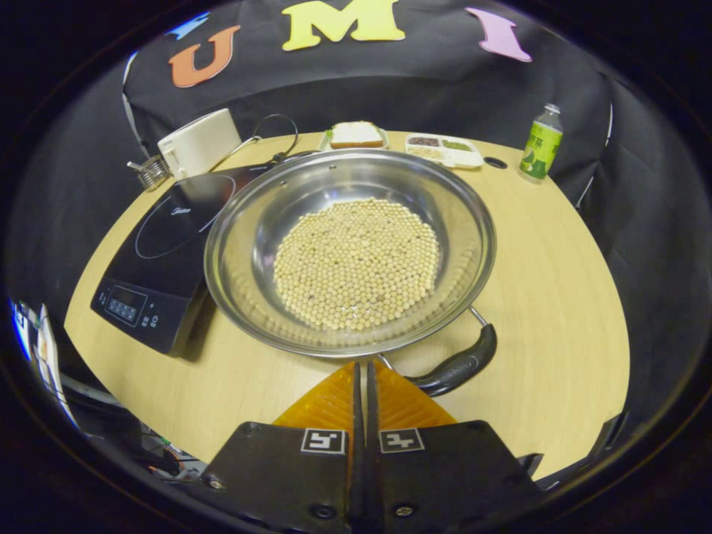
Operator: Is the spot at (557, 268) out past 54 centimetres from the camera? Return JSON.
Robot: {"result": false}
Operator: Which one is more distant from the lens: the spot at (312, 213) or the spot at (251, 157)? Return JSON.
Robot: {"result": "spot at (251, 157)"}
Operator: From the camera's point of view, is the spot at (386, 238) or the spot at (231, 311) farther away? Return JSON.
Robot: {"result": "spot at (386, 238)"}
